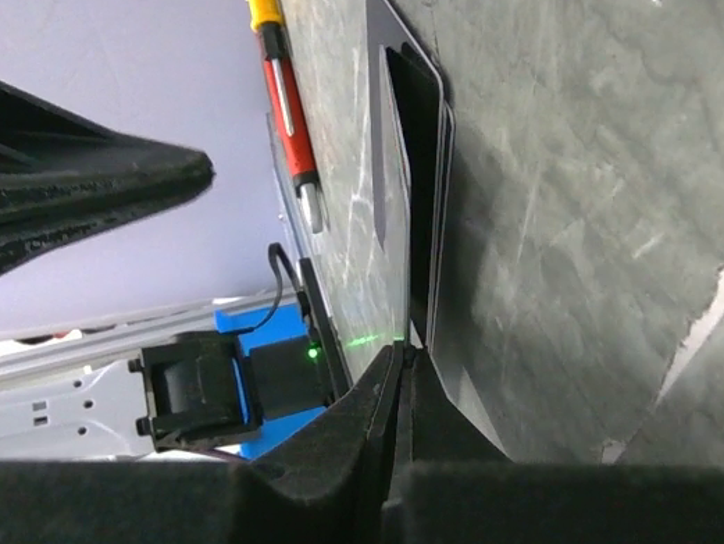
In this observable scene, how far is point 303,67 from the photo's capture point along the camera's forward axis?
318 millimetres

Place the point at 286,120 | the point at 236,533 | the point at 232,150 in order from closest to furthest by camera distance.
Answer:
the point at 236,533
the point at 286,120
the point at 232,150

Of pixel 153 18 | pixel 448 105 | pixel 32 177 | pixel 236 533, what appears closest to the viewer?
pixel 236 533

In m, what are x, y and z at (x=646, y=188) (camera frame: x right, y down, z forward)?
(0.032, -0.009, 0.064)

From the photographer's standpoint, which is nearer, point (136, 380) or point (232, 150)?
point (136, 380)

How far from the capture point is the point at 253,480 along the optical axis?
37 millimetres

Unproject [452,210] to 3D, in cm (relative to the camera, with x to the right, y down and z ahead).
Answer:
(2.0, -1.3, 13.2)

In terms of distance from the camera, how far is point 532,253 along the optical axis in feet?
0.316

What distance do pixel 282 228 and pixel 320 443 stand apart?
72.6cm

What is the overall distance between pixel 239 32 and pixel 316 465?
58.4 cm

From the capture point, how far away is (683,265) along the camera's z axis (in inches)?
2.38

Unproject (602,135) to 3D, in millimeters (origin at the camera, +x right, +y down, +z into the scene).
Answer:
(29, -16, 70)

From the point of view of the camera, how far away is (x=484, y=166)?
0.108 m

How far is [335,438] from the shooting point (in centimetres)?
8.7

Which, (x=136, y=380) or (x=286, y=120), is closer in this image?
(x=286, y=120)

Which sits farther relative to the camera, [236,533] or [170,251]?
[170,251]

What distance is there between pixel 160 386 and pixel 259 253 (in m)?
0.389

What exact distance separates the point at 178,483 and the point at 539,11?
0.236 feet

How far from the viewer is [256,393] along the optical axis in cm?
48.7

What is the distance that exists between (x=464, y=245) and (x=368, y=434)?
5.4 centimetres

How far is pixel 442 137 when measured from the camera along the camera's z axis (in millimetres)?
123

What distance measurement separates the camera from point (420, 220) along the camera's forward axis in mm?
151

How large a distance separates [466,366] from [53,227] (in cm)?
10.6
